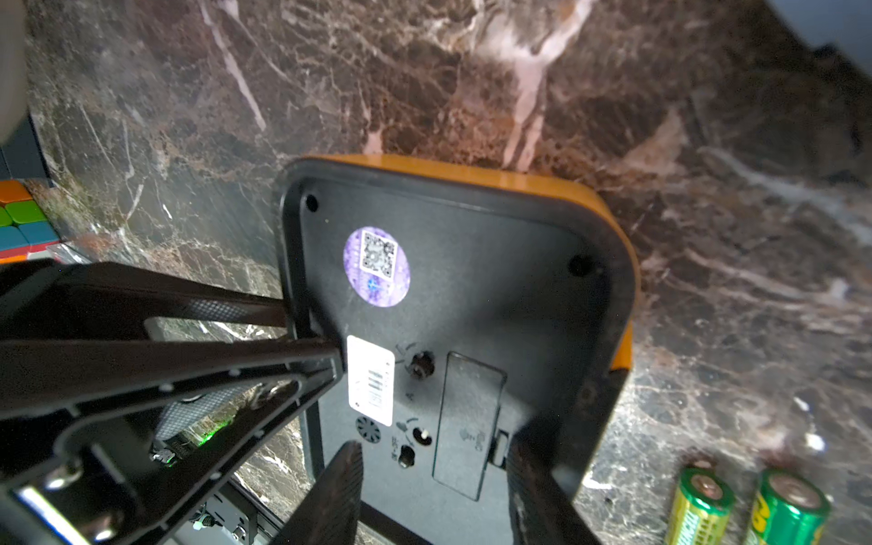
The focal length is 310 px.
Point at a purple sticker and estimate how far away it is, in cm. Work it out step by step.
Location: (374, 256)
Opposite edges: (361, 228), (391, 305)
Size in the image = √((391 - 361)² + (305 - 228)²) = 83 px
Real size ≈ 2.3 cm
Depth = focal length · real size / size in the image = 310 · 2.3 / 83 = 8.6 cm
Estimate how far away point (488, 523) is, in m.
0.109
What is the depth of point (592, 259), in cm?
6.5
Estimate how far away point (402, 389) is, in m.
0.104
